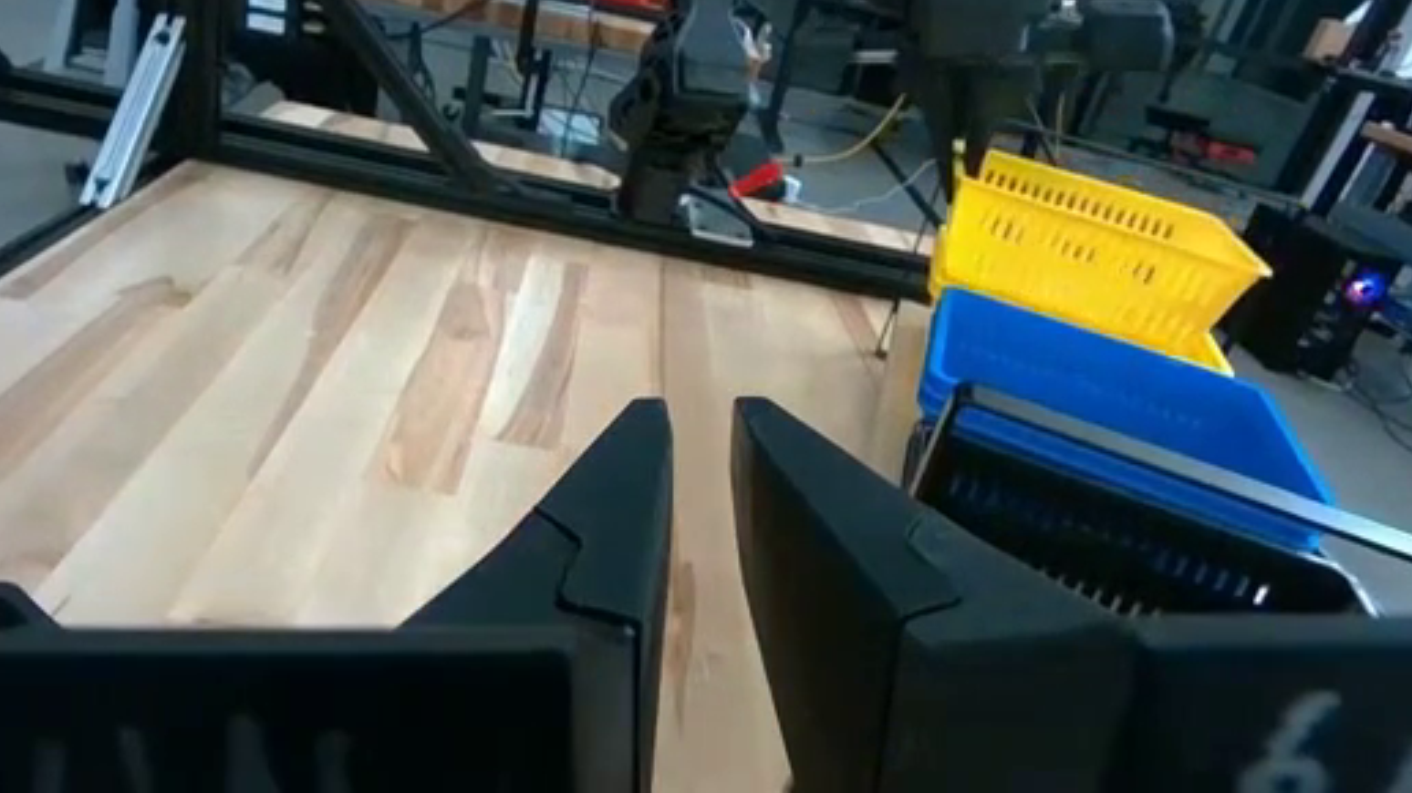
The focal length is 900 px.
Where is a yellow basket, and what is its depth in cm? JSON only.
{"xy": [1087, 250], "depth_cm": 48.9}
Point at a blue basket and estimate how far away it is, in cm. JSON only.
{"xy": [1008, 351], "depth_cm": 42.1}
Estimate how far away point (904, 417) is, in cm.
46.1
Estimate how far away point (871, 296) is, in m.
0.711
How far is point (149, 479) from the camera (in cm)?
36.9
